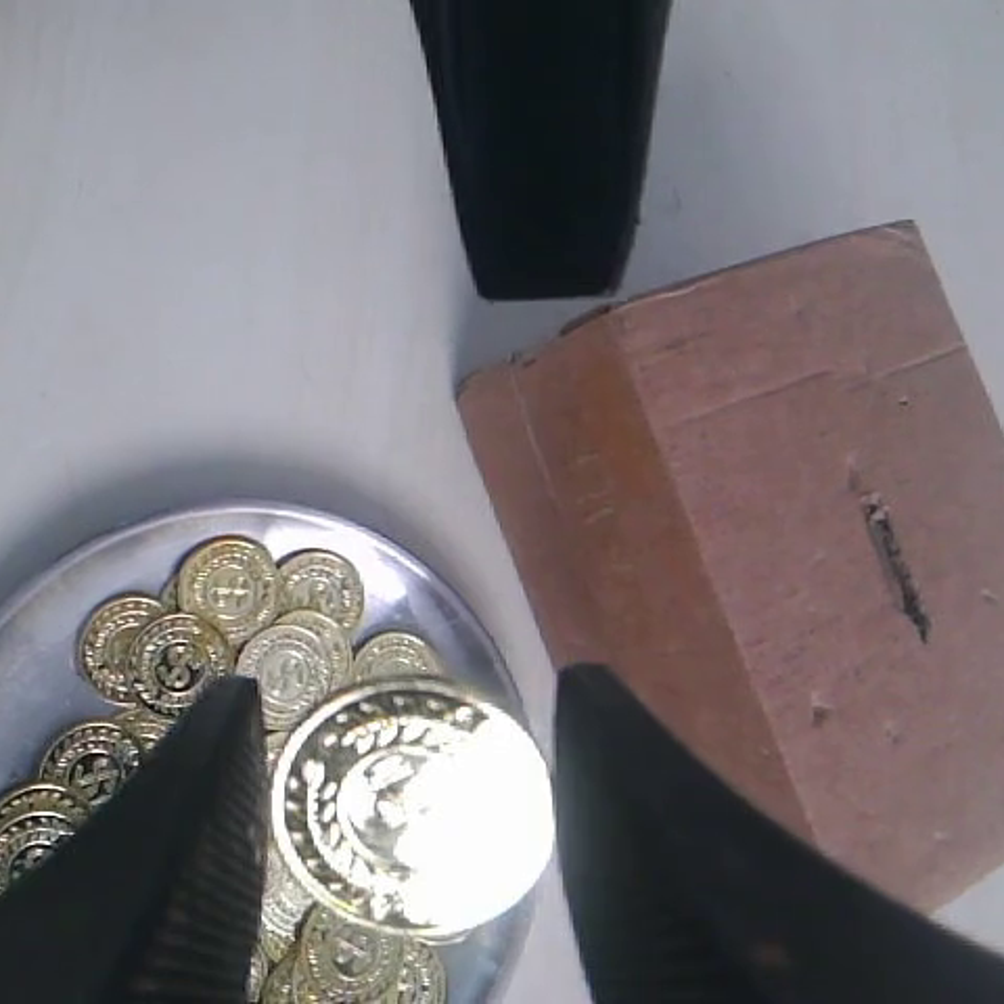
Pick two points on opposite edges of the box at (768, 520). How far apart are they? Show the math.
Real span ≈ 19.1 cm
Edge pixels: (670, 289), (933, 909)
Span in pixels = √((933 - 670)² + (909 - 289)²) = 673 px
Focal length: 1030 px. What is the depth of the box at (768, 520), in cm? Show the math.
Depth = focal length × real span / span in pixels = 1030 × 19.1 / 673 = 29.2 cm
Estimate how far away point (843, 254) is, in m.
0.33
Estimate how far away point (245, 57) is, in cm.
39.0
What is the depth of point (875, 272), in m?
0.34
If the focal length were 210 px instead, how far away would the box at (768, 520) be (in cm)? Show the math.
Depth = focal length × real span / span in pixels = 210 × 19.1 / 673 = 6.0 cm
